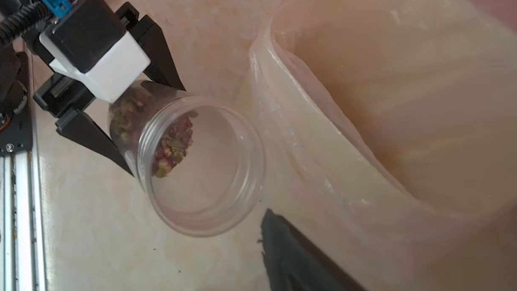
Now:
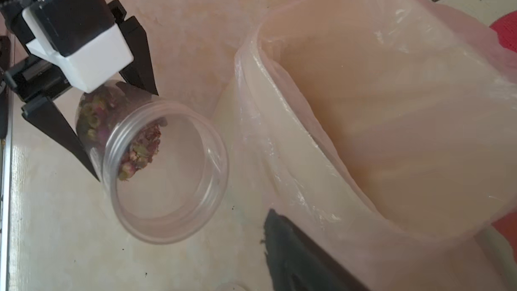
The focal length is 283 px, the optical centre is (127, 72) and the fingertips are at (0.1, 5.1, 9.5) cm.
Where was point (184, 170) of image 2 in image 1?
[219, 160]
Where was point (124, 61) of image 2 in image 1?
[141, 66]
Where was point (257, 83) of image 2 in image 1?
[273, 76]
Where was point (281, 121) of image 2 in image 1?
[301, 111]
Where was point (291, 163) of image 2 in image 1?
[315, 151]
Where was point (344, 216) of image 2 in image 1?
[373, 200]
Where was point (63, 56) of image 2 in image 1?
[82, 72]
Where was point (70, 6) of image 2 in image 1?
[80, 23]
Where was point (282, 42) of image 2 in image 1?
[295, 33]
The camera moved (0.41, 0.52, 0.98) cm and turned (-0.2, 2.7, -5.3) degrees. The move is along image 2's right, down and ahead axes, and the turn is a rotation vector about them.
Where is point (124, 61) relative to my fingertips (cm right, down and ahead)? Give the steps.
Match in image 1: (141, 66)
Lens distortion: small, but non-square pixels can throw off triangulation
Estimated depth ≈ 14.6 cm
Right of the camera = (x − centre x) × depth / focal length = (124 − 127) × 14.6 / 283 = -0.2 cm
Down from the camera = (y − centre y) × depth / focal length = (61 − 72) × 14.6 / 283 = -0.6 cm
Offset = (right, down, depth) − fingertips = (-0.2, -0.6, 14.6) − (0.1, 5.1, 9.5) = (-0.3, -5.7, 5.1) cm
Between the fingers? no
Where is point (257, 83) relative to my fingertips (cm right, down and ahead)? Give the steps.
Match in image 1: (273, 76)
Lens distortion: small
Without the rotation = (273, 76) rotated by (0.2, -2.7, 5.3) degrees = (256, 87)
Parallax in y = 87 − 83 = 4 px, too small to triangulate
Estimated depth ≈ 26.6 cm
Right of the camera = (x − centre x) × depth / focal length = (257 − 127) × 26.6 / 283 = 12.2 cm
Down from the camera = (y − centre y) × depth / focal length = (83 − 72) × 26.6 / 283 = 1.0 cm
Offset = (right, down, depth) − fingertips = (12.2, 1.0, 26.6) − (0.1, 5.1, 9.5) = (12.1, -4.1, 17.1) cm
Between the fingers? no
